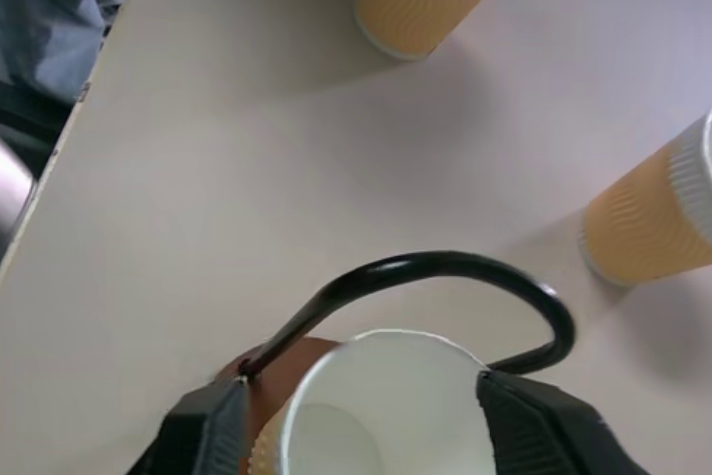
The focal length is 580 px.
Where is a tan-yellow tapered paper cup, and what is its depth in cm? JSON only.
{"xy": [696, 206], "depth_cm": 25.7}
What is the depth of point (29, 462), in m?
0.214
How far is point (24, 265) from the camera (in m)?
0.231
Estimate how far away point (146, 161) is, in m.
0.258
